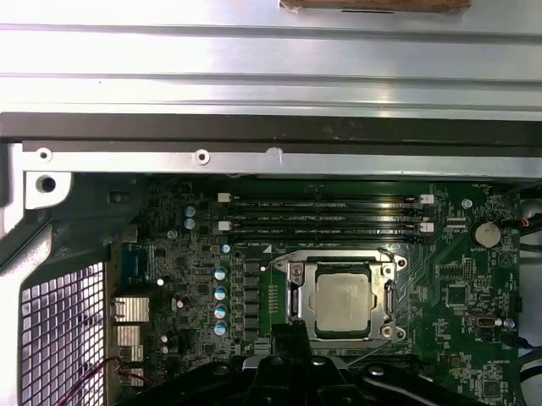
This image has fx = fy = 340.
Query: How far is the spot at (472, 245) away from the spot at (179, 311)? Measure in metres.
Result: 0.232 meters or so.
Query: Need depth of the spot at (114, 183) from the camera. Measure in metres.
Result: Depth: 0.168 meters.
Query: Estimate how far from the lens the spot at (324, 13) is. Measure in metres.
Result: Around 0.277 meters.
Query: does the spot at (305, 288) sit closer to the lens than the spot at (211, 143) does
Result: No.
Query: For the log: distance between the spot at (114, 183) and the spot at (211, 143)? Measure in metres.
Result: approx 0.086 meters
